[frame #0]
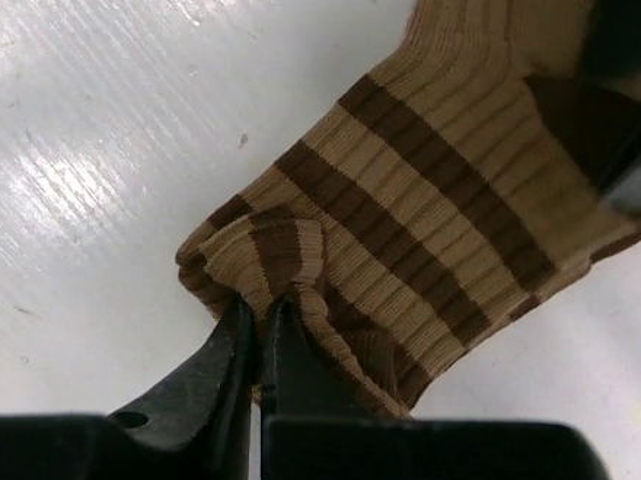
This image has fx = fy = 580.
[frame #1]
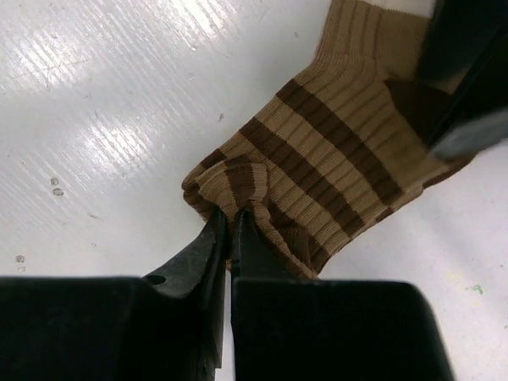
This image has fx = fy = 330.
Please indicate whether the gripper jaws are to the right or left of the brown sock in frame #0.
left

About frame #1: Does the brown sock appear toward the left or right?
right

